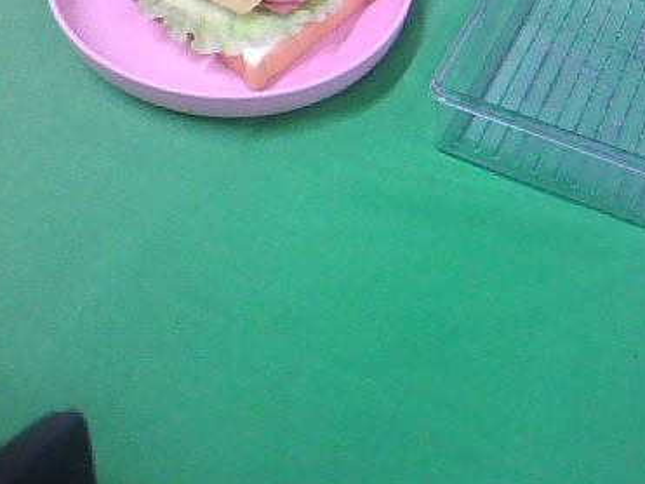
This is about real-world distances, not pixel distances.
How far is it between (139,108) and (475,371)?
0.228m

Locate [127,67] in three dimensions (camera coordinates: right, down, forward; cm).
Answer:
(-10.5, -9.5, 48.0)

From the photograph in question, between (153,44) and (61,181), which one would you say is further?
(153,44)

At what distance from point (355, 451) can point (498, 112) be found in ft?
0.587

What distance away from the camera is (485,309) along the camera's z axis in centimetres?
40.2

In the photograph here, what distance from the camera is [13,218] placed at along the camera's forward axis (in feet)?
1.419

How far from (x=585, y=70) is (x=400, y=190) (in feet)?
0.466

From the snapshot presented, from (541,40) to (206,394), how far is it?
0.288m

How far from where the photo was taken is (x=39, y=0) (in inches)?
20.46

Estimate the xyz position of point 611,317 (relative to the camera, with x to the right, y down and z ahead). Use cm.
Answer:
(13.4, 3.5, 39.9)

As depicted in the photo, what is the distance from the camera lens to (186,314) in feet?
1.317

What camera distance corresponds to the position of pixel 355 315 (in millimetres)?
400

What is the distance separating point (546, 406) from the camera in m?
0.374

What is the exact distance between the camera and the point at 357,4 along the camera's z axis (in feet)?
1.658

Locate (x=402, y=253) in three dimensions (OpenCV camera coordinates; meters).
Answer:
(0.039, 0.005, 0.420)

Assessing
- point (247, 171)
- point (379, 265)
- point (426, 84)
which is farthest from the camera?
point (426, 84)

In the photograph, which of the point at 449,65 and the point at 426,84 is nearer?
the point at 449,65

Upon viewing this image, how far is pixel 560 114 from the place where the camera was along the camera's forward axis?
47.2 cm

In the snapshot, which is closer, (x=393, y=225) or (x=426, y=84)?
(x=393, y=225)

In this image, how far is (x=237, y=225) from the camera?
43.0cm

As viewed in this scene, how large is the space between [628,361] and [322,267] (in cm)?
14.7

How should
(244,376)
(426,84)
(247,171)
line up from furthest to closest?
(426,84), (247,171), (244,376)
